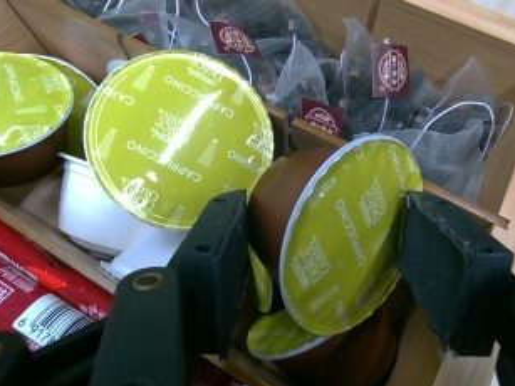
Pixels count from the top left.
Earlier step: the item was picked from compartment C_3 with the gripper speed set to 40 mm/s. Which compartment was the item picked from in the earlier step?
Compartment C_3
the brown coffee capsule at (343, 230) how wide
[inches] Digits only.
1.5
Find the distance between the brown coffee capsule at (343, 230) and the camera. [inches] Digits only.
3.3
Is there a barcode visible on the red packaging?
Yes, there is a barcode.
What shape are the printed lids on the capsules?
The lids are round.
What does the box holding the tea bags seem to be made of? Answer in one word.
Wood
